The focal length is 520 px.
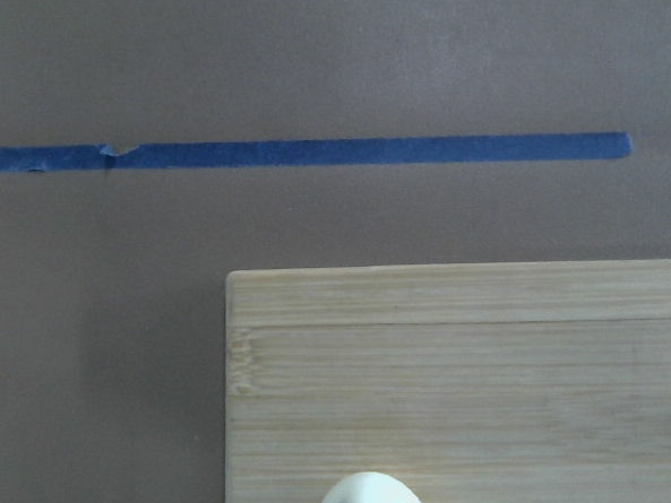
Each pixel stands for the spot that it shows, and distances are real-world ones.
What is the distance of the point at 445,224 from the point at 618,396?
0.265 ft

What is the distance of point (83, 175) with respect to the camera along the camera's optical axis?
0.202 m

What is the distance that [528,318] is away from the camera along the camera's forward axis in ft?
0.575

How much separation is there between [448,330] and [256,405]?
69 mm

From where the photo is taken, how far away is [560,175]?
0.197 metres

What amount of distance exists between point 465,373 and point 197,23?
16.7 centimetres

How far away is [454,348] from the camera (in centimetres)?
17.5

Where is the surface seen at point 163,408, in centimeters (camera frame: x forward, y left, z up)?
(19.2, 6.4, -5.8)

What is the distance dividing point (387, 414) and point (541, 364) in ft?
0.175

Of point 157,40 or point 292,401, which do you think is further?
point 157,40

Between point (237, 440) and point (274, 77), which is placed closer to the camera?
point (237, 440)

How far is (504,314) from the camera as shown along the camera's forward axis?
0.576 feet

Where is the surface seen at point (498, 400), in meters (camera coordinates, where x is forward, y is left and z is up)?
(0.172, -0.053, -0.049)

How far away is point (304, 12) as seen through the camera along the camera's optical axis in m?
0.207

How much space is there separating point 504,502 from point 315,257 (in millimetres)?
104

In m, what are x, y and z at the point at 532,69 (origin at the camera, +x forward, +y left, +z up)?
(0.202, -0.075, 0.070)

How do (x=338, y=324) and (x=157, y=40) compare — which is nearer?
(x=338, y=324)

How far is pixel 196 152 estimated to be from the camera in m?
0.202

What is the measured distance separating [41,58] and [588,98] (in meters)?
0.215

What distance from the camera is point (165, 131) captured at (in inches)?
8.01

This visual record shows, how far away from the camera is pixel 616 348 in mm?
173
